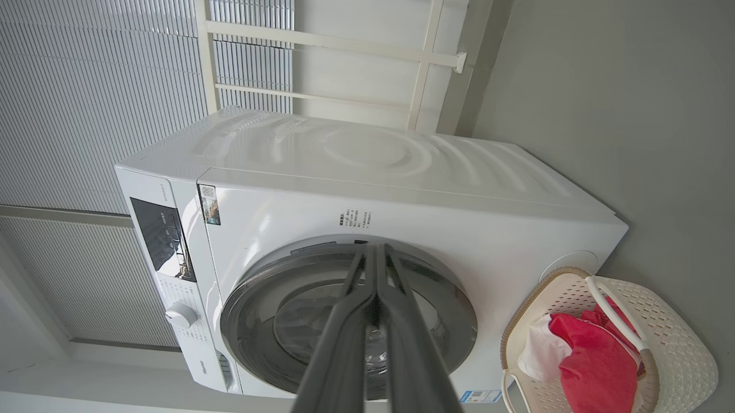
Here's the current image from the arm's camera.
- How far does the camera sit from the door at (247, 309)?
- 47.8 cm
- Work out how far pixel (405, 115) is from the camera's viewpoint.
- 120.9 cm
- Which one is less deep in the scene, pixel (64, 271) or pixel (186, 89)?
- pixel (186, 89)
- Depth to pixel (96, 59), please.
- 110.1 cm
